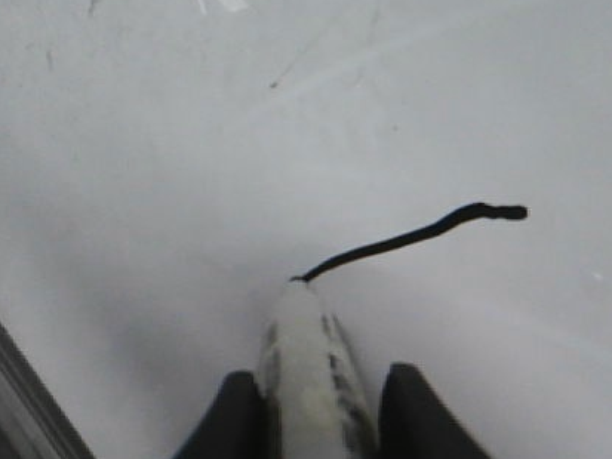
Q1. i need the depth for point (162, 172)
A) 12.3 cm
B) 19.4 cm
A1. B

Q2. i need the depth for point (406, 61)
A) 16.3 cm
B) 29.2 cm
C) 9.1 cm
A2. A

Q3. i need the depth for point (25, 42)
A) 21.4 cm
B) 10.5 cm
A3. A

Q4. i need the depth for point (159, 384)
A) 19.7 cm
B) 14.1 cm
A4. A

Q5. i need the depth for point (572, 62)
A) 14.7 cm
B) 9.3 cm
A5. A

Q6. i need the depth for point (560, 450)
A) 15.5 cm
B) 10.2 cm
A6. A

